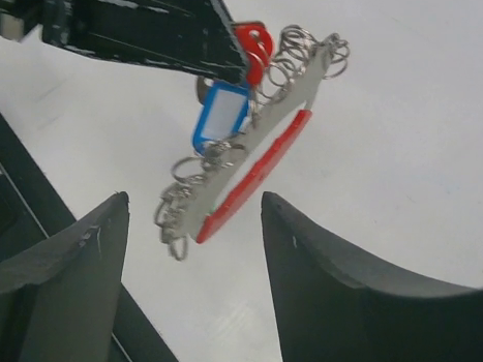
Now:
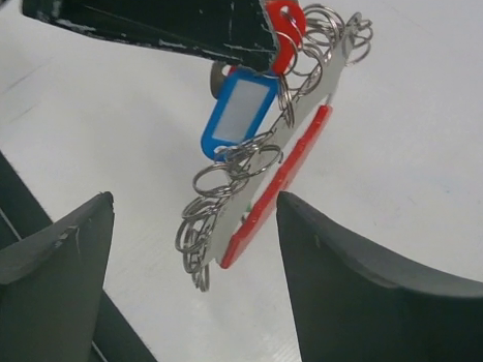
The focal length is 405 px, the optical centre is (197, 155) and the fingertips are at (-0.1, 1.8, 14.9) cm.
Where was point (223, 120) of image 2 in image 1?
[209, 122]
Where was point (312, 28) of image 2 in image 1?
[291, 45]
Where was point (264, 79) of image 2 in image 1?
[239, 89]
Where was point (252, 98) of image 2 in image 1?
[233, 104]
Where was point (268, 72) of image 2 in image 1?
[241, 84]
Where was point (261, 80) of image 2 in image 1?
[237, 90]
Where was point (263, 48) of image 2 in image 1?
[233, 64]
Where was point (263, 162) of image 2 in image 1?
[232, 158]
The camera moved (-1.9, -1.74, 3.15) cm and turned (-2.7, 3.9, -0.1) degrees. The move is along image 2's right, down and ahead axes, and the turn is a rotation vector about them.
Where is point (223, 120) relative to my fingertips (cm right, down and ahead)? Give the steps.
Match in image 1: (209, 122)
Lens distortion: small
Without the rotation = (209, 122) rotated by (2.7, -3.9, 0.1) degrees = (181, 103)
Shift in x = 181 - 223 = -42 px
Pixels from centre = 181 - 197 = -16 px
Depth = (focal length * move right - pixels from centre * move ahead) / shift = (405 * (-1.9) - (-16) * 3.15) / (-42) = (-769.5 - (-50.4)) / (-42) = -719.1 / (-42) = 17.1 cm
Right of the camera = (x - centre x) * depth / focal length = (223 - 197) * 17.1 / 405 = 1.1 cm
Down from the camera = (y - centre y) * depth / focal length = (120 - 155) * 17.1 / 405 = -1.5 cm
From the fingertips = (right, down, depth) - fingertips = (1.1, -1.5, 17.1) - (-0.1, 1.8, 14.9) = (1.2, -3.3, 2.2) cm
Between the fingers? no
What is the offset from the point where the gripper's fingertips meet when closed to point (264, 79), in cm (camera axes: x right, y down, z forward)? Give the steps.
Match in image 1: (239, 89)
Lens distortion: small
Without the rotation = (239, 89) rotated by (2.7, -3.9, 0.1) degrees = (212, 70)
Shift in x = 212 - 264 = -52 px
Pixels from centre = 212 - 197 = 15 px
Depth = (focal length * move right - pixels from centre * move ahead) / shift = (405 * (-1.9) - 15 * 3.15) / (-52) = (-769.5 - 47.25) / (-52) = -816.75 / (-52) = 15.7 cm
Right of the camera = (x - centre x) * depth / focal length = (264 - 197) * 15.7 / 405 = 2.6 cm
Down from the camera = (y - centre y) * depth / focal length = (79 - 155) * 15.7 / 405 = -2.9 cm
From the fingertips = (right, down, depth) - fingertips = (2.6, -2.9, 15.7) - (-0.1, 1.8, 14.9) = (2.7, -4.7, 0.8) cm
Between the fingers? no
